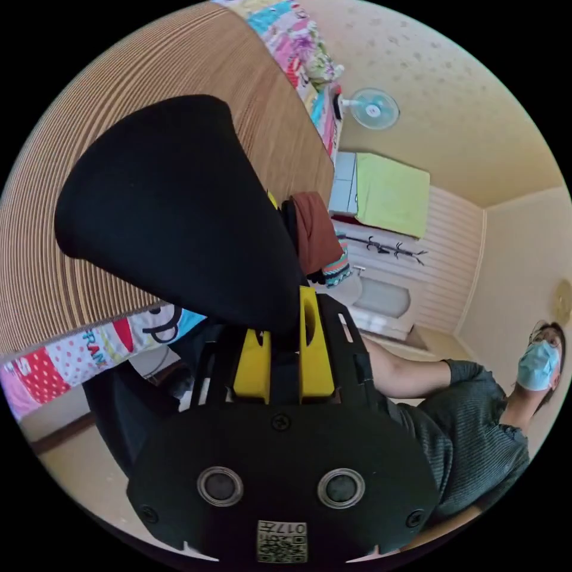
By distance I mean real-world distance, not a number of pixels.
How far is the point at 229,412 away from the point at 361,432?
0.046 metres

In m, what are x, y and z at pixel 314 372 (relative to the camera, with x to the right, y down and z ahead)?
(0.012, 0.035, 0.070)

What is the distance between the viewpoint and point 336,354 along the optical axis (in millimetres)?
77

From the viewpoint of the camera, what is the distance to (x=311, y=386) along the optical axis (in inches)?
2.53

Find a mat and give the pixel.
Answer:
(89, 119)

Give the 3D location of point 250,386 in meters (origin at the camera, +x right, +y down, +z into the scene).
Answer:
(-0.016, 0.040, 0.064)

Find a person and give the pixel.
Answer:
[476, 411]

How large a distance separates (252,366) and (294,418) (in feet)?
0.106

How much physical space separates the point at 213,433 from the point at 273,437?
20 millimetres

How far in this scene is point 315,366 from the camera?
7.2cm

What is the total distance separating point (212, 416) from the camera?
0.150 feet

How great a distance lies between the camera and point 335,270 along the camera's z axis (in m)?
0.930

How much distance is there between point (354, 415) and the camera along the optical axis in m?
0.047

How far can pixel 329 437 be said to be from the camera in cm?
4.1

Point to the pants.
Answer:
(179, 209)

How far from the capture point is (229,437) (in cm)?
4.0
